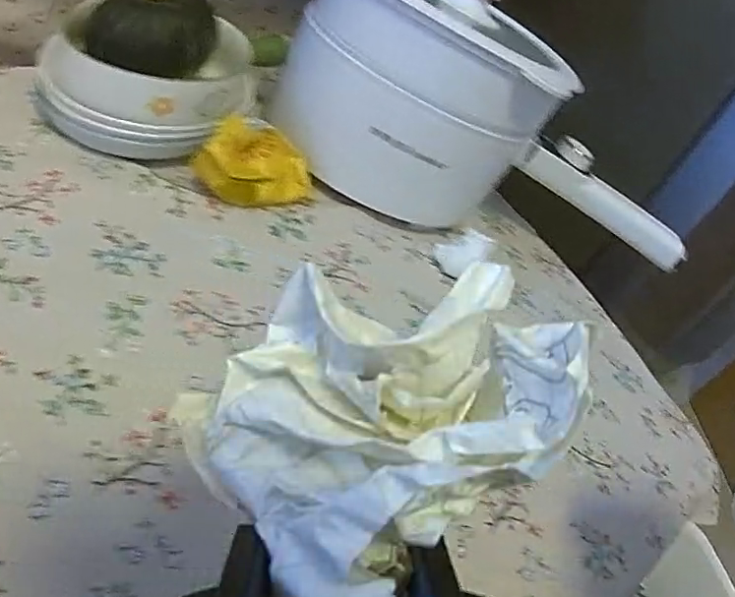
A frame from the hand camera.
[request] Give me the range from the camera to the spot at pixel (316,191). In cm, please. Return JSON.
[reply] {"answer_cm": 48.8}
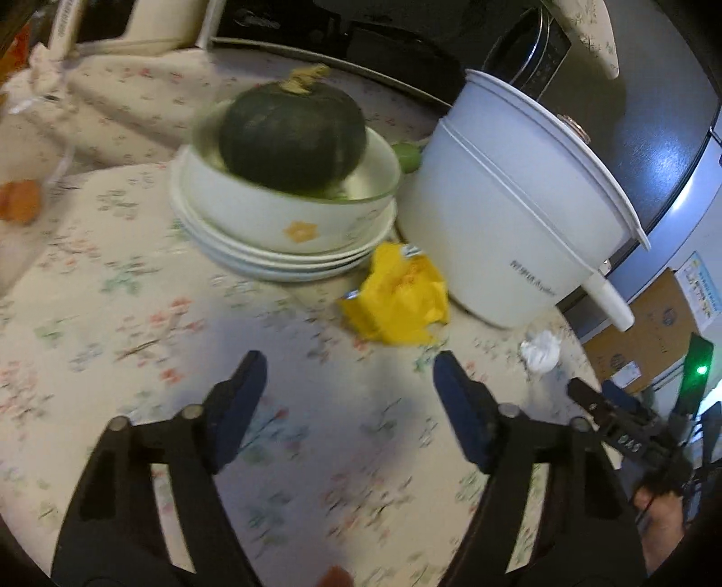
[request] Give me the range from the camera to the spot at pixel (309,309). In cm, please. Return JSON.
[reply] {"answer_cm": 17.9}
